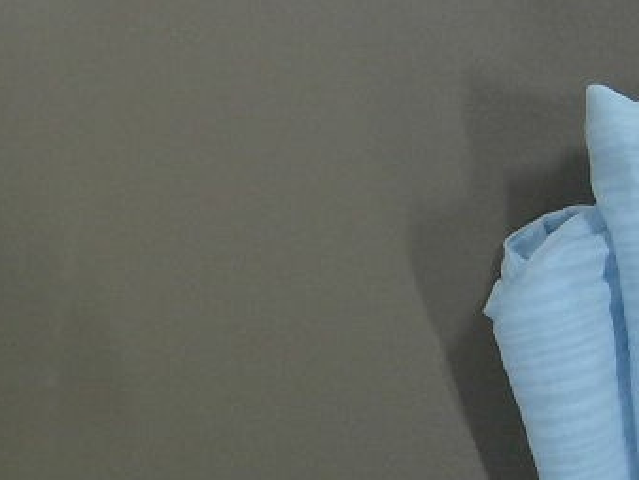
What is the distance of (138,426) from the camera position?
0.266 metres

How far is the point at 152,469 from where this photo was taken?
265 mm

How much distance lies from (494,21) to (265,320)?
132 millimetres

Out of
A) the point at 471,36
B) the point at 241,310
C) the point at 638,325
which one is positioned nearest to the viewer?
the point at 638,325

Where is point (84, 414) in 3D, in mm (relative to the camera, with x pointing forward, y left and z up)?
(264, 71, -53)

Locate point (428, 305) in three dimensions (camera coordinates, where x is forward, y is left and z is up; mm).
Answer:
(287, -35, -21)

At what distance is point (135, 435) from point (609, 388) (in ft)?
0.454

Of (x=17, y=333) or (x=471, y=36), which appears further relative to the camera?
(x=471, y=36)

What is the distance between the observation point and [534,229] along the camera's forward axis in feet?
0.909

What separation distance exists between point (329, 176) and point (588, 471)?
0.116m

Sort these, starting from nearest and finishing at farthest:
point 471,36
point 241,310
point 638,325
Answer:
point 638,325 → point 241,310 → point 471,36

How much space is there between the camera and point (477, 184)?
0.297 metres

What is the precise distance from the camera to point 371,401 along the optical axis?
0.279 meters

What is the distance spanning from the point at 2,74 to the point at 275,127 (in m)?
0.090

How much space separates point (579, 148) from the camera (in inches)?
12.04

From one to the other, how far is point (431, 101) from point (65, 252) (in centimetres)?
13.1

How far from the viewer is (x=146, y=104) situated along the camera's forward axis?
0.283 meters

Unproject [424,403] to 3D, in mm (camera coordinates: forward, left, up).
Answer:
(282, -33, -51)

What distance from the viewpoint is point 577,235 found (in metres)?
0.260

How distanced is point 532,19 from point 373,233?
98 millimetres

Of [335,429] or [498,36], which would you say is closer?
[335,429]

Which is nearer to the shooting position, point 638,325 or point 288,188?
point 638,325

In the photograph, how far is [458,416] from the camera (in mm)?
283
